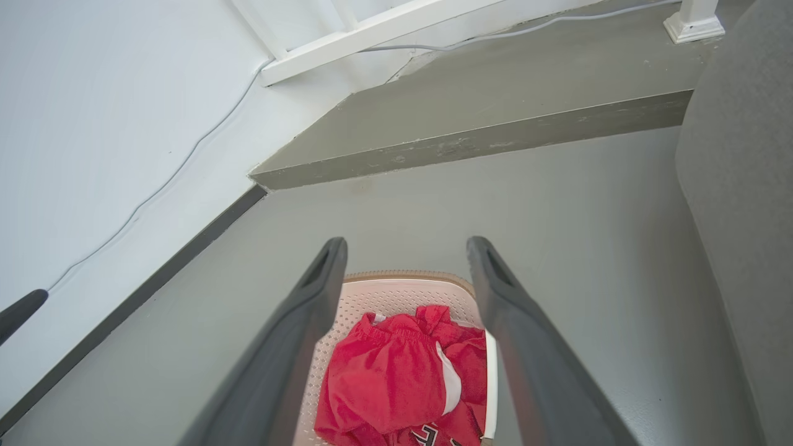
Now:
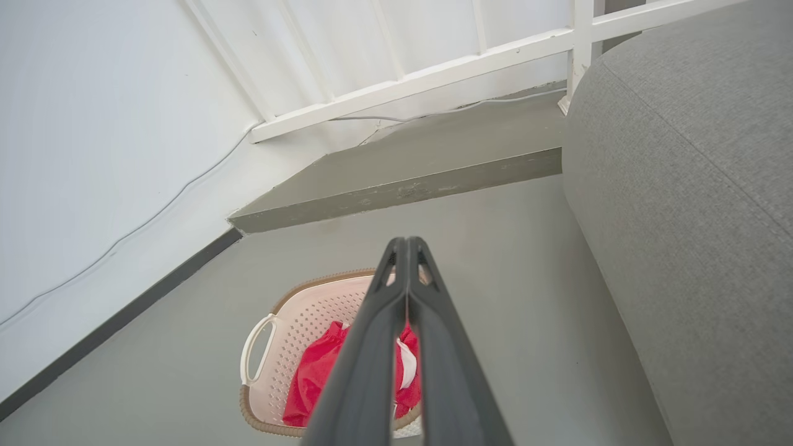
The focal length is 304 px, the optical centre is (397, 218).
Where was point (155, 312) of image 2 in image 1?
[189, 273]
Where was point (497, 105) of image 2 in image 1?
[575, 23]
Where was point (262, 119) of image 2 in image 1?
[272, 56]
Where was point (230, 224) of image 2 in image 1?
[252, 181]
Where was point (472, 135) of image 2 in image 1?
[539, 69]
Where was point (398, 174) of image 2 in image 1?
[440, 126]
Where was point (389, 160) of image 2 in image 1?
[428, 105]
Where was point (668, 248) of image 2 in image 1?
out of view
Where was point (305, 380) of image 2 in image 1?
[334, 394]
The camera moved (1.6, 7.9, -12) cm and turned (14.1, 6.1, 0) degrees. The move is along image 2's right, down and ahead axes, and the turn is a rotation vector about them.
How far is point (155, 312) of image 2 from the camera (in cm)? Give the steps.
In image 1: (189, 273)
Lens distortion: too large to triangulate
Estimated depth: about 82.9 cm
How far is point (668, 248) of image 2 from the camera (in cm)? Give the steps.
In image 1: out of view, so can't triangulate
Estimated depth: about 23.6 cm
